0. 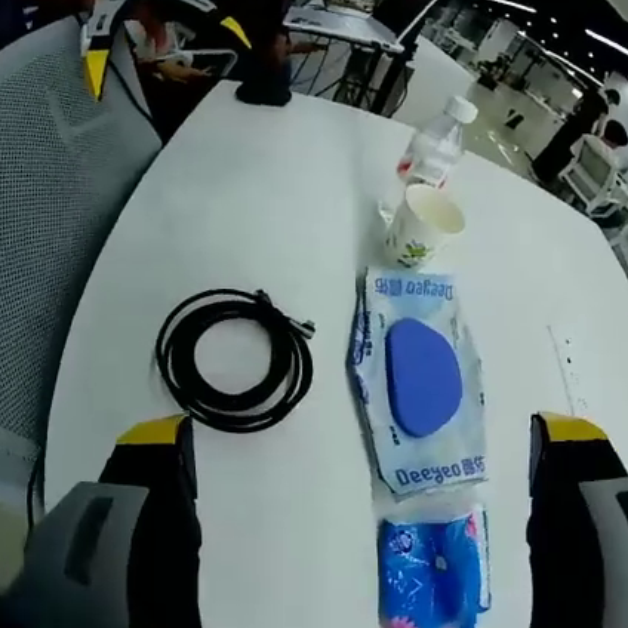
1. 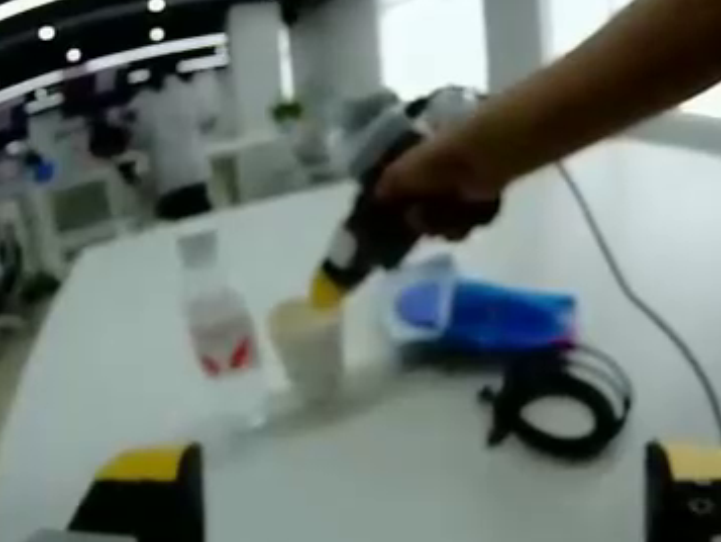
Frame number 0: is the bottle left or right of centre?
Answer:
Right
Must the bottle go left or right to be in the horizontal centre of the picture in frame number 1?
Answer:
Right
